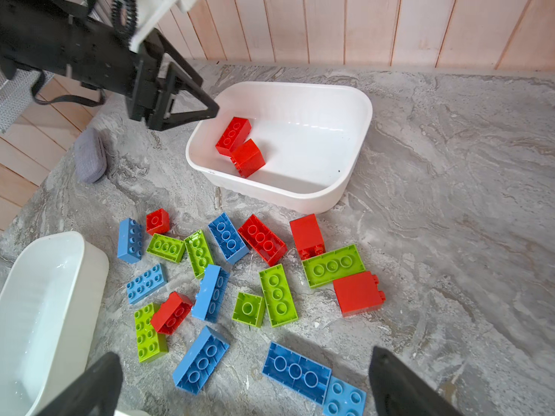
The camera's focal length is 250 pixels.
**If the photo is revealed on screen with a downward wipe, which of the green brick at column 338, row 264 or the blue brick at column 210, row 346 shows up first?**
The green brick.

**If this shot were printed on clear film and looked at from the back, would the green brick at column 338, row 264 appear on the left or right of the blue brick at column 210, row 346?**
Left.

